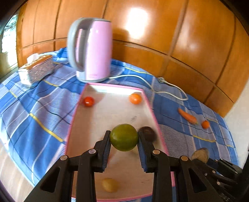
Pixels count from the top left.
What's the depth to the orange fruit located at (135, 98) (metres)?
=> approx. 0.28 m
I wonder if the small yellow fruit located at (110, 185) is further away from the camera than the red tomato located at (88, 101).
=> no
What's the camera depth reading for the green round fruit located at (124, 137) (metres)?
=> approx. 0.10 m
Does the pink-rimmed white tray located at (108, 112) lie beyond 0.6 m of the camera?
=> no
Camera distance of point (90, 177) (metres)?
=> approx. 0.05 m
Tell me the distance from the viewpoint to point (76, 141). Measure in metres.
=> approx. 0.17 m
